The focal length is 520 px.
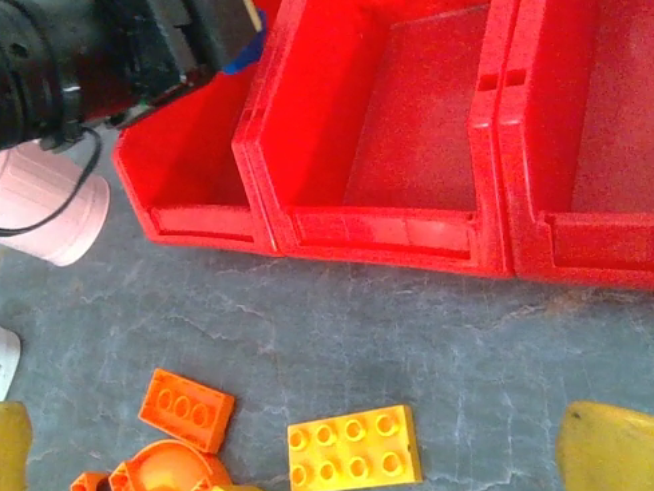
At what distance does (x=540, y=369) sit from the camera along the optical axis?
0.728 ft

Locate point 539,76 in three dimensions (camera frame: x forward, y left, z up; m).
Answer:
(0.187, -0.075, 0.060)

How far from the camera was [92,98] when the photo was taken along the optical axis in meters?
0.216

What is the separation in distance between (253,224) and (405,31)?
158 millimetres

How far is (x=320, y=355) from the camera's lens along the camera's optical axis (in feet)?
0.922

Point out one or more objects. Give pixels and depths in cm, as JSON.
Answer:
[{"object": "orange brick", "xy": [185, 408], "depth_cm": 30.7}, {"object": "yellow plate", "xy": [353, 448], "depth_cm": 24.2}]

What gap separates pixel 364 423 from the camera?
243 millimetres

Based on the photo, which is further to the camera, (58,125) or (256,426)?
(256,426)

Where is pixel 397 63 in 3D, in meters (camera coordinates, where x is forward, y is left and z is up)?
(0.322, -0.043, 0.112)

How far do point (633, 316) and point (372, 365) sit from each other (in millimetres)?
114

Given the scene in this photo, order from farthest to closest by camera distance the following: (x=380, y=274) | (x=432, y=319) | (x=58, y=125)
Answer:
(x=380, y=274) > (x=432, y=319) > (x=58, y=125)

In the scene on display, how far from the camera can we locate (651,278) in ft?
0.600

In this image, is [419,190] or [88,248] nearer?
[419,190]

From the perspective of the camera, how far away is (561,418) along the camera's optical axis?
212 millimetres

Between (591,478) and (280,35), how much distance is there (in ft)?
0.796

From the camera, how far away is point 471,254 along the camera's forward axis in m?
0.217

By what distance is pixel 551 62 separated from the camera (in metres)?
0.197

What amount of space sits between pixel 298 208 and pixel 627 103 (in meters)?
0.157
